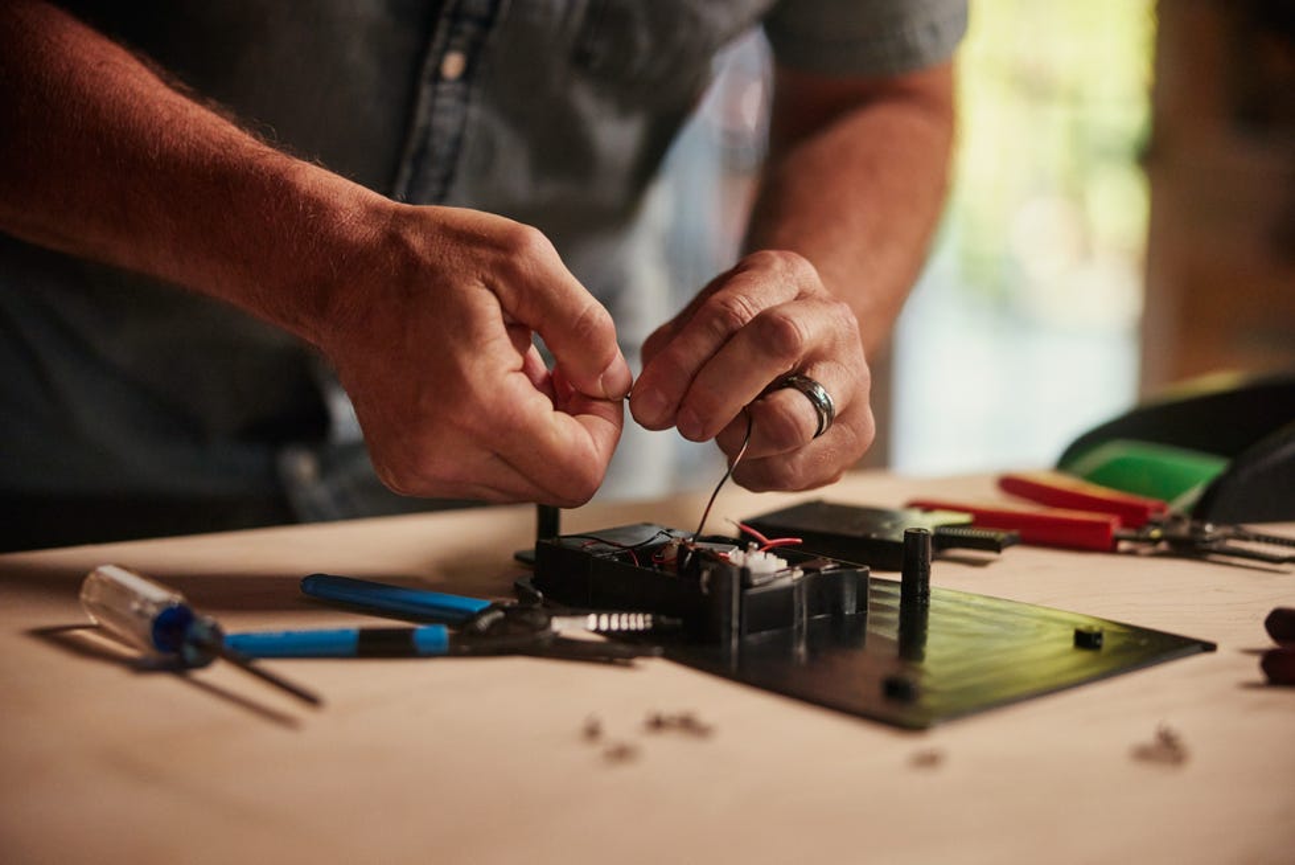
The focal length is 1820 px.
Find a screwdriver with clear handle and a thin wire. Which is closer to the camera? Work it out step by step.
Screwdriver with clear handle: pixel (165, 623), depth ≈ 56.2 cm
Thin wire: pixel (723, 480), depth ≈ 67.5 cm
Depths: 56.2 < 67.5
Closer to the camera: screwdriver with clear handle
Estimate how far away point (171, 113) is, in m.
0.728
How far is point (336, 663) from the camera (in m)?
0.565
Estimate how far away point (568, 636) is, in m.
0.591
